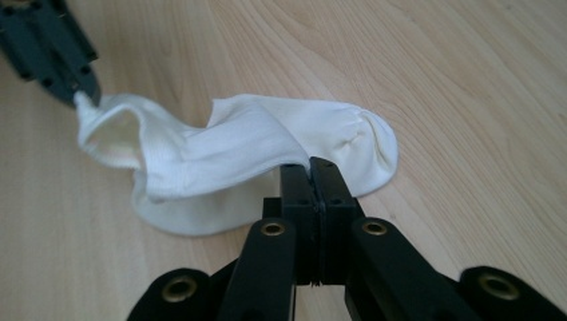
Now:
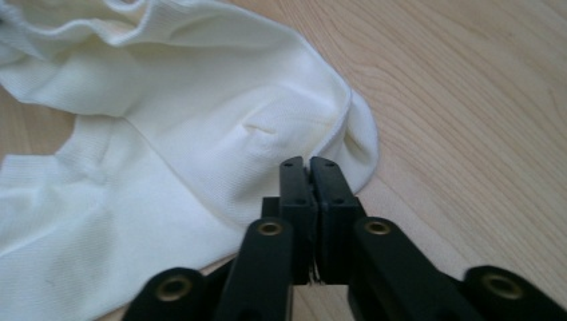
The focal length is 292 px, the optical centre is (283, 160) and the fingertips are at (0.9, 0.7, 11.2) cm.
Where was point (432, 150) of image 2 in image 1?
[424, 166]
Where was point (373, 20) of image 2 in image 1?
[397, 71]
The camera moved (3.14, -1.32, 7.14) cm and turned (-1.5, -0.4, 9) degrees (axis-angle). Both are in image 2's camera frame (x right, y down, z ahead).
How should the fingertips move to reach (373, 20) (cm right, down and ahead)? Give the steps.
Match in image 1: (397, 71)
Lens distortion: small
With the camera's turn undone = (397, 71) rotated by (1.5, 0.4, -9) degrees = (384, 45)
Shift in y = 45 - 20 = 25 px
Pixels from centre = 45 - 160 = -115 px
Depth = (focal length * move down - pixels from centre * move ahead) / shift = (292 * (-1.32) - (-115) * 7.14) / 25 = (-385.44 - (-821.1)) / 25 = 435.66 / 25 = 17.4 cm
Right of the camera = (x - centre x) * depth / focal length = (373 - 283) * 17.4 / 292 = 5.4 cm
Down from the camera = (y - centre y) * depth / focal length = (20 - 160) * 17.4 / 292 = -8.3 cm
From the fingertips = (right, down, depth) - fingertips = (5.4, -8.3, 17.4) - (0.9, 0.7, 11.2) = (4.5, -9.0, 6.2) cm
Between the fingers? no
